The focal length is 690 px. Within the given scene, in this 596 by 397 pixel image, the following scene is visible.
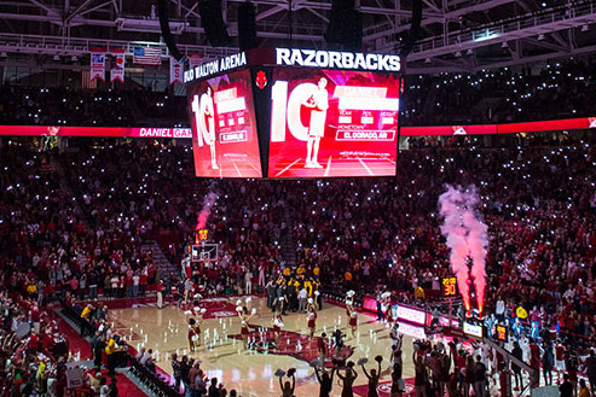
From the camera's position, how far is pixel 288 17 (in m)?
31.6

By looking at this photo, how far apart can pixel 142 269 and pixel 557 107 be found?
19792mm

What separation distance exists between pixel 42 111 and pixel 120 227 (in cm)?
963

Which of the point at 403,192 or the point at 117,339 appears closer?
the point at 117,339

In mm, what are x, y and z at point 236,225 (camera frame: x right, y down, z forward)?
(-2911, 1224, 32569)

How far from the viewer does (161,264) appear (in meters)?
30.2

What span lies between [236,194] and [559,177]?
15.1 metres

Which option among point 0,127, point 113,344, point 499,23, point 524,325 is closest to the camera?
point 113,344

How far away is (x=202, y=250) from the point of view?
2888cm

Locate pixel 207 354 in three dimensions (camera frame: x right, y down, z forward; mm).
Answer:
(-2487, 4237, 19159)

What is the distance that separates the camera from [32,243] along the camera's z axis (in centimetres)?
2785

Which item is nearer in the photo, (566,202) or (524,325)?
(524,325)

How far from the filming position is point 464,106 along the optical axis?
36362 mm

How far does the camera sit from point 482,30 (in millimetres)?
24940

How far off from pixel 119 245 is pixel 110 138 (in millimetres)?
12815

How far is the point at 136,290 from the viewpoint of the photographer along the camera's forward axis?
27.8m

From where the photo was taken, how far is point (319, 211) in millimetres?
33317

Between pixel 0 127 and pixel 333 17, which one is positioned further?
pixel 0 127

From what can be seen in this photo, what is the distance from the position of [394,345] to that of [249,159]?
17.7 ft

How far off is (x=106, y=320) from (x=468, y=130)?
805 inches

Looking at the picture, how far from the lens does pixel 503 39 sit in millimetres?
24142

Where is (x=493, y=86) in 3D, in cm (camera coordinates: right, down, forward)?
(1030, -595, 3636)

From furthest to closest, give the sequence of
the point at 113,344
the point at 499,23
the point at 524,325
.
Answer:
the point at 499,23 > the point at 524,325 > the point at 113,344
